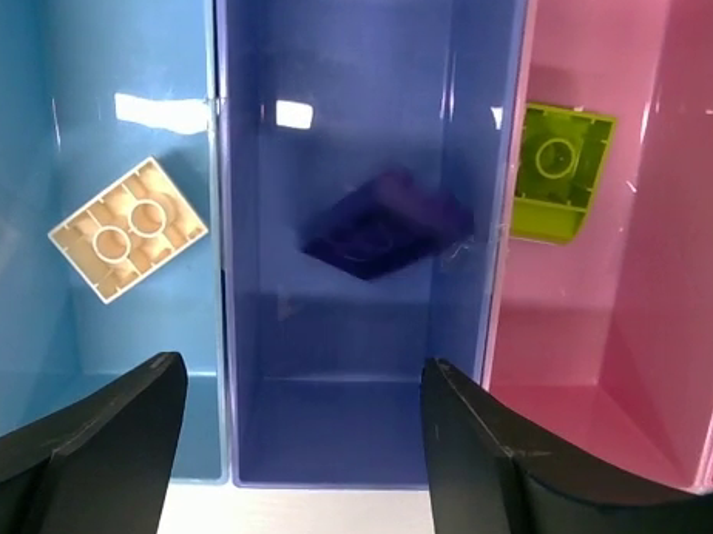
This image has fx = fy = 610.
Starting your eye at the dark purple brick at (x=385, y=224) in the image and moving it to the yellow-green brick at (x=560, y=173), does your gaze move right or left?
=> right
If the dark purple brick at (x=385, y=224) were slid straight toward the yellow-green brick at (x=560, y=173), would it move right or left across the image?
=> right
